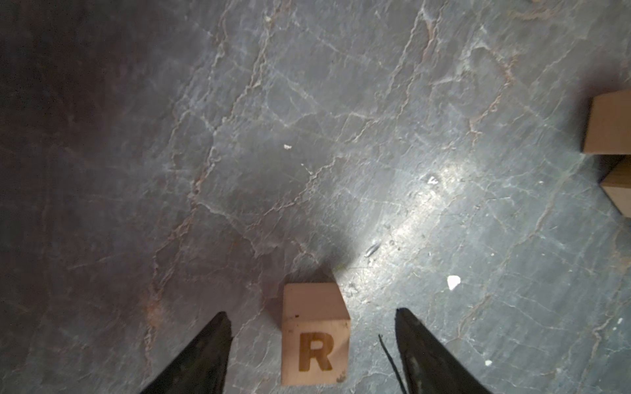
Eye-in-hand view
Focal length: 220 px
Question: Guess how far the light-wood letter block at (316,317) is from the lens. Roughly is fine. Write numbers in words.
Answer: Ten centimetres.

